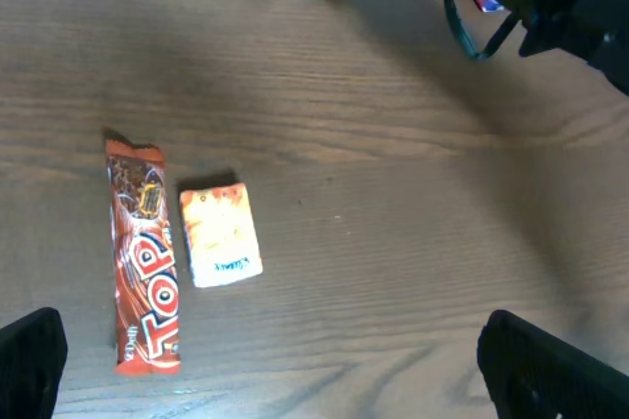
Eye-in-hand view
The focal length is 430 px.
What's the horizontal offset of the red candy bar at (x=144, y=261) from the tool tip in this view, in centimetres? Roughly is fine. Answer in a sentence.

To be in line with the red candy bar at (x=144, y=261), the fingertips should slide 9 centimetres to the left.

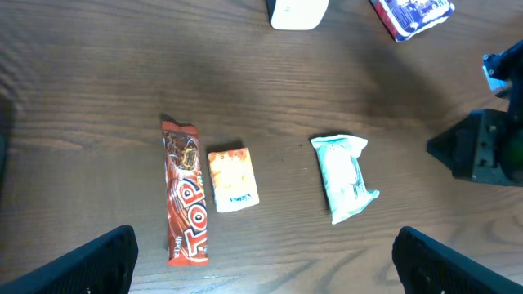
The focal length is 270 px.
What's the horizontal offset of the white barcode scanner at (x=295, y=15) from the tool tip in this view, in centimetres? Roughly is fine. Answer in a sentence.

To be in line with the white barcode scanner at (x=295, y=15), the fingertips should slide 5 centimetres to the right.

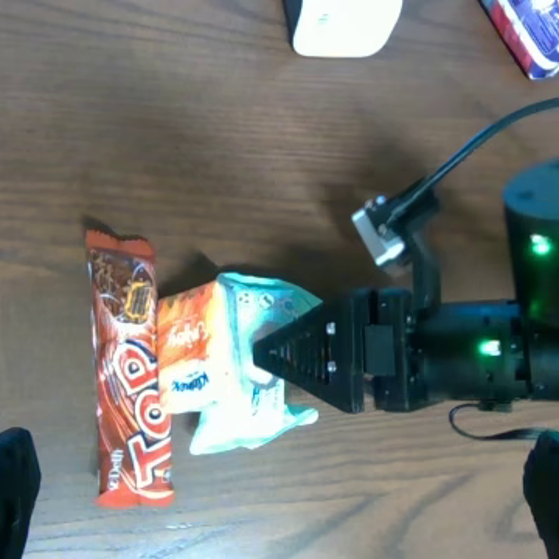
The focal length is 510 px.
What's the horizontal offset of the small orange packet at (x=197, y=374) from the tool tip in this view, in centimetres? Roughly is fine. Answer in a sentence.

To be in line with the small orange packet at (x=197, y=374), the fingertips should slide 5 centimetres to the left.

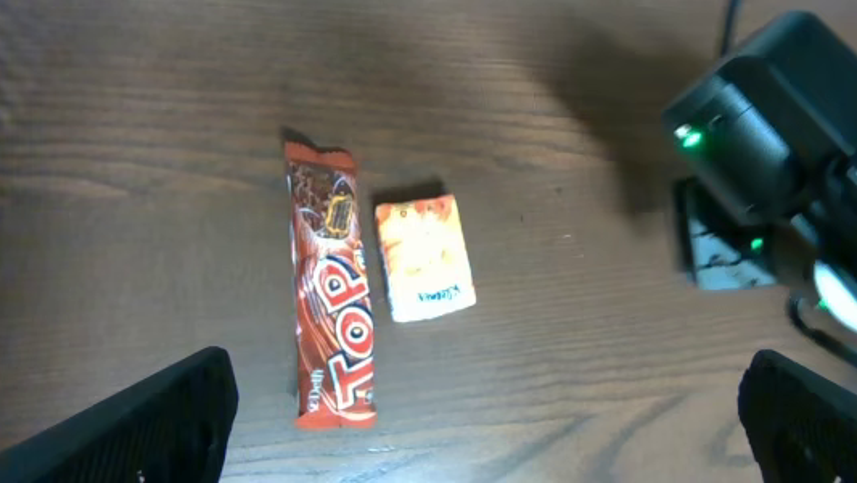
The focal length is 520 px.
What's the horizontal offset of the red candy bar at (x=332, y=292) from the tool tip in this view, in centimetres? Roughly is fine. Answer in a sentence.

To be in line with the red candy bar at (x=332, y=292), the fingertips should slide 9 centimetres to the left.

